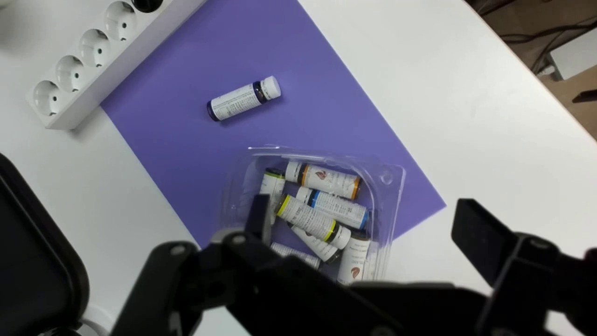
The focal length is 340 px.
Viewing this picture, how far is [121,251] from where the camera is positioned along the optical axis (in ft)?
1.435

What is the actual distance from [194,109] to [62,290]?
29.5cm

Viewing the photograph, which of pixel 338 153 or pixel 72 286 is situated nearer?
pixel 338 153

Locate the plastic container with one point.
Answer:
[395,186]

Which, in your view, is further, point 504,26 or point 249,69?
point 504,26

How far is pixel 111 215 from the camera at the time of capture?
43.3 centimetres

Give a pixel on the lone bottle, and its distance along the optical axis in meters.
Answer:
(235, 102), 0.354 meters

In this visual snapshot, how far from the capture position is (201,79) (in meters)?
0.385

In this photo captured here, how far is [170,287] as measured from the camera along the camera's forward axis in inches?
3.58

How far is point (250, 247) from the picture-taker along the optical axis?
112 millimetres

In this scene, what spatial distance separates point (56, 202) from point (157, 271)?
1.475ft

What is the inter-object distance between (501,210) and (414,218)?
8.3cm

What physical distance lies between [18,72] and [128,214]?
0.756ft

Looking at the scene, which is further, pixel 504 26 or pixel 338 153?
pixel 504 26

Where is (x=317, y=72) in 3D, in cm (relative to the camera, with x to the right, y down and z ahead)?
(1.8, -10.2, 35.8)

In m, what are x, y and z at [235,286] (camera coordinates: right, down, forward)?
(-0.022, 0.040, 0.116)

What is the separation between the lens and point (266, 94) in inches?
13.75

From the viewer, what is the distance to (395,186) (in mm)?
347

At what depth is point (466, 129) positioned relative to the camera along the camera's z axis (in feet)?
1.106
